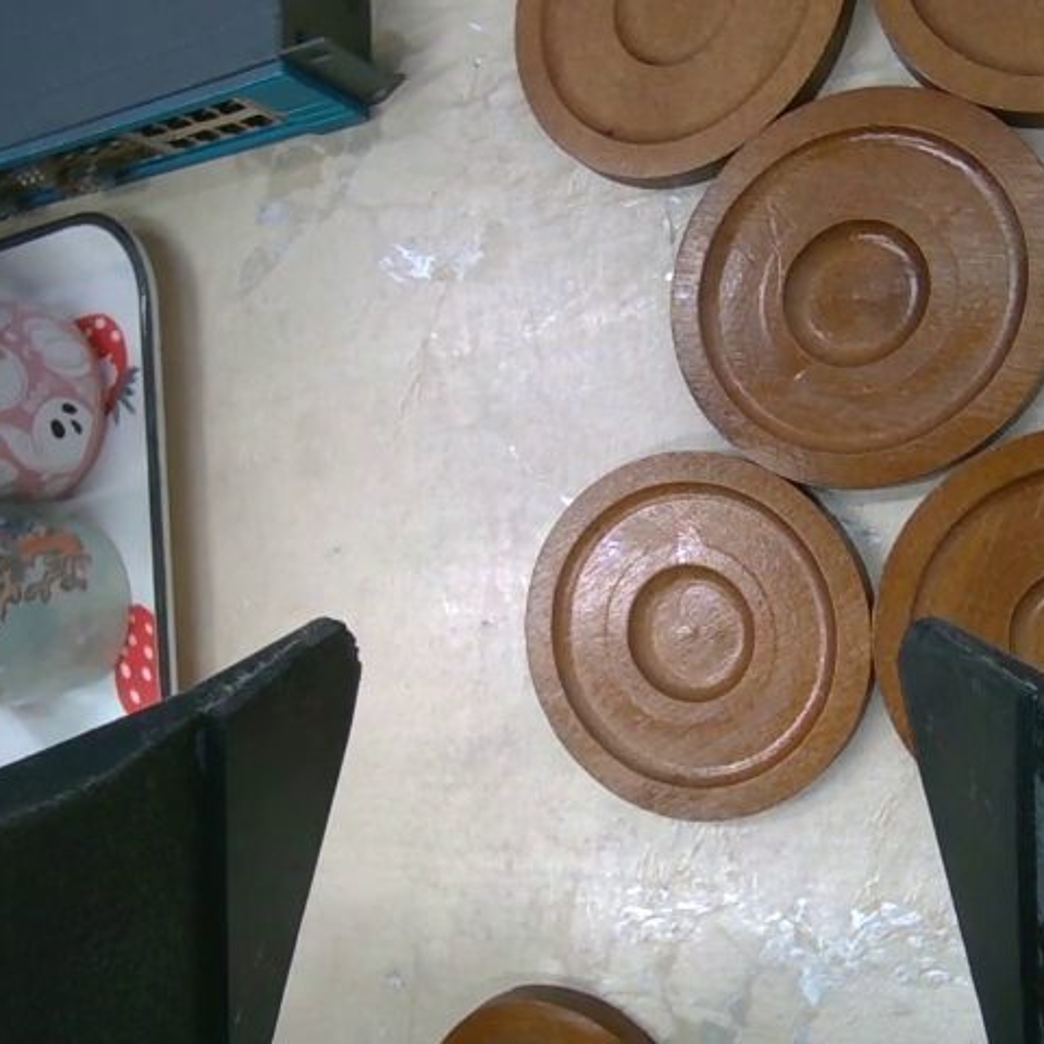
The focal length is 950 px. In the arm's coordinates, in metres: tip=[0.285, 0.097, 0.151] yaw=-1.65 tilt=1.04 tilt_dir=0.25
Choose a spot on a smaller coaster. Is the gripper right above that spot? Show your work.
Smaller coaster: pixel (699, 597)
Spot straight below the gripper: (850, 614)
Gap right in the picture ≈ -0.045 m
Gap up in the picture ≈ 0.004 m
Picture right, in the arm's axes = (cos(yaw), sin(yaw)) = (cos(-1.65), sin(-1.65)) = (-0.079, -0.997)
Picture up, in the arm's axes = (-sin(yaw), cos(yaw)) = (0.997, -0.079)
Move = gap right × picture right + gap up × picture up = -0.045 × (-0.079, -0.997) + 0.004 × (0.997, -0.079) = (0.008, 0.045) m
Goal = tip + move = (0.285, 0.097) + (0.008, 0.045) = (0.293, 0.142) m
Length of the move = √(0.008² + 0.045²) = 0.046 m
Lined up (within 0.02 m)? 0.046 ≥ 0.02, so no
